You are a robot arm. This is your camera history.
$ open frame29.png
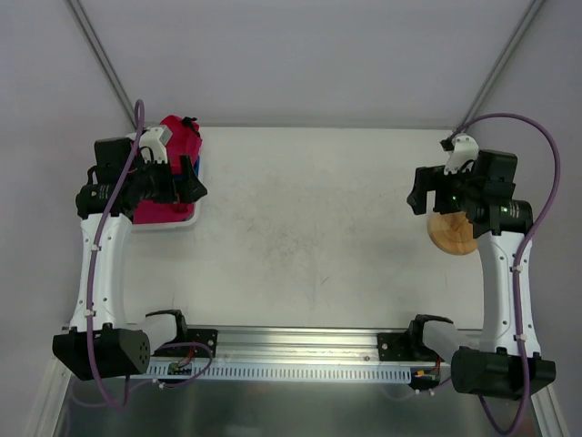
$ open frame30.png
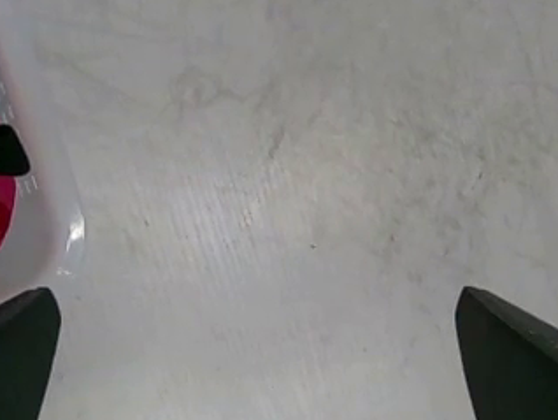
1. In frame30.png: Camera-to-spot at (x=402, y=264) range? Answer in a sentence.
Seen from the camera, the spot at (x=402, y=264) lies at a depth of 45.2 centimeters.
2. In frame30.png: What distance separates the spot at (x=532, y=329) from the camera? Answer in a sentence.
The depth at the spot at (x=532, y=329) is 11.8 centimeters.
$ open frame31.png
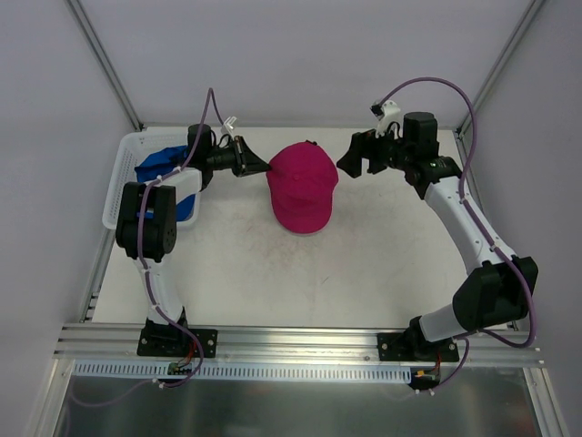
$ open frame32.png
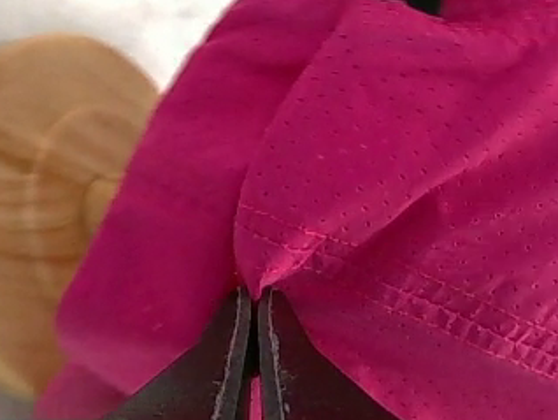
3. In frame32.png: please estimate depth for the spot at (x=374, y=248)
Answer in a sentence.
The depth at the spot at (x=374, y=248) is 14.7 centimeters.
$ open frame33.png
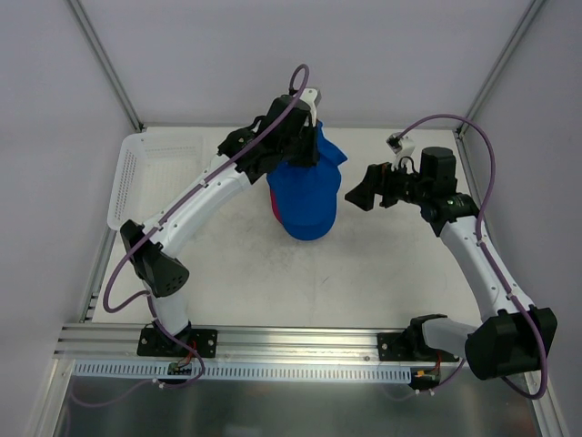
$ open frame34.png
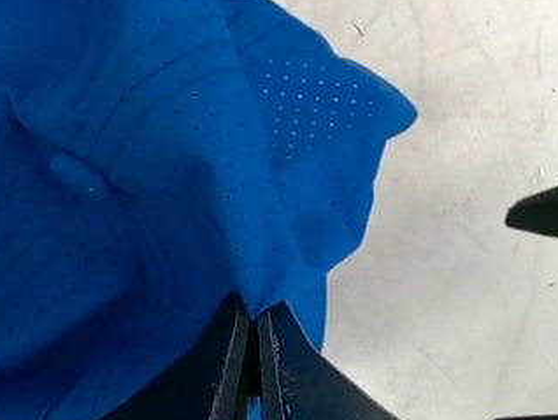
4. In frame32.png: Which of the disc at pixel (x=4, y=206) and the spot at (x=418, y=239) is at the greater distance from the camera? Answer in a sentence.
Measured from the camera, the farther of the disc at pixel (x=4, y=206) and the spot at (x=418, y=239) is the disc at pixel (x=4, y=206).
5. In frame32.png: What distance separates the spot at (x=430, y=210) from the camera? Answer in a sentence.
Looking through the camera, the spot at (x=430, y=210) is about 15.0 centimeters away.
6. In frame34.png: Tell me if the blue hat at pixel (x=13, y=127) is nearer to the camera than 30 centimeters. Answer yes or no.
Yes
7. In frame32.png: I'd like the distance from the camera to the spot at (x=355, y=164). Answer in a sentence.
By my estimate, the spot at (x=355, y=164) is 15.0 centimeters from the camera.
